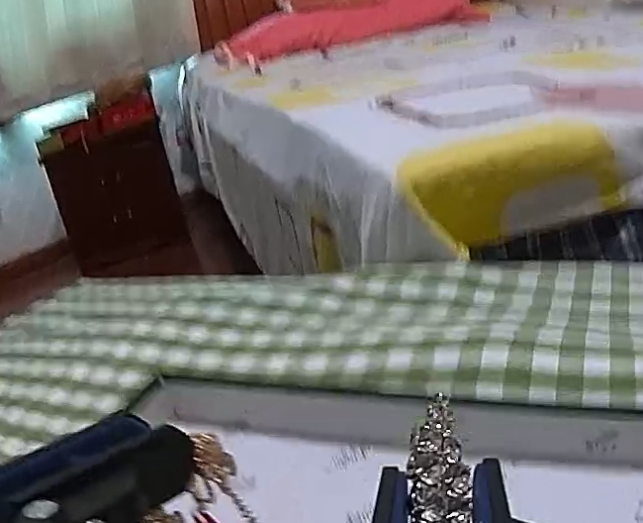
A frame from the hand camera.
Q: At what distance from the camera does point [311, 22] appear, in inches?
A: 80 in
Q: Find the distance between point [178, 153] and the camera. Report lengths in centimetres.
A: 241 cm
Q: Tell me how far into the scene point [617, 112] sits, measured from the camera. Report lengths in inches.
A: 23 in
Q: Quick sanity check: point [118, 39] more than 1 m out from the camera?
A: yes
